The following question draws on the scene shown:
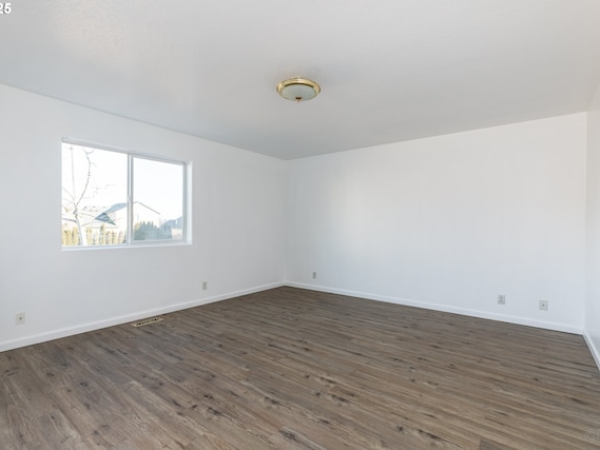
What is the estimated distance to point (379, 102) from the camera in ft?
10.5

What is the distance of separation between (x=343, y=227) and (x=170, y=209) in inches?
112

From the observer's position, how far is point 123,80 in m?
2.73

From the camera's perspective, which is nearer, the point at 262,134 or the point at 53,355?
the point at 53,355

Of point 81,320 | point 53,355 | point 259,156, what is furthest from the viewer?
point 259,156

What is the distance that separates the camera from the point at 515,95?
2976 millimetres

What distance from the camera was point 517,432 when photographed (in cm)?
180

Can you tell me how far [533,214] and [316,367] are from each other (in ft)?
10.6

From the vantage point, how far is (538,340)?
325cm

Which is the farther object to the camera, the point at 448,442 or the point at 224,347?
the point at 224,347

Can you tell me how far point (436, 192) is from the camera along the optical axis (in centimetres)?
444

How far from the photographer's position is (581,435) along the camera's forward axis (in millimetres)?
1766

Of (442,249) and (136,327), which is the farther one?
(442,249)

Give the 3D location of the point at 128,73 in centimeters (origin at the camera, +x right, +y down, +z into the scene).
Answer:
(-147, -130, 259)

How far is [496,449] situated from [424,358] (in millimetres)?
1158

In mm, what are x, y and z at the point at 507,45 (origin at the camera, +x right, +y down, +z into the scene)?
(1485, -1280, 2155)

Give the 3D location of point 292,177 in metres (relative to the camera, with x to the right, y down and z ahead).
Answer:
(-0.15, -0.96, 6.11)

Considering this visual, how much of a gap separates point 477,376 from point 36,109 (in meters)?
4.81

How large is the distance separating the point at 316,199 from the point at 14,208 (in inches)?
165

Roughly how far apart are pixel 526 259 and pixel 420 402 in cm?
270

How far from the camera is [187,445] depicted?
5.54 ft

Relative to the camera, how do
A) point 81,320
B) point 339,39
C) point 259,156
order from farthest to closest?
point 259,156 → point 81,320 → point 339,39

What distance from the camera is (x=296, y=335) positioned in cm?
341
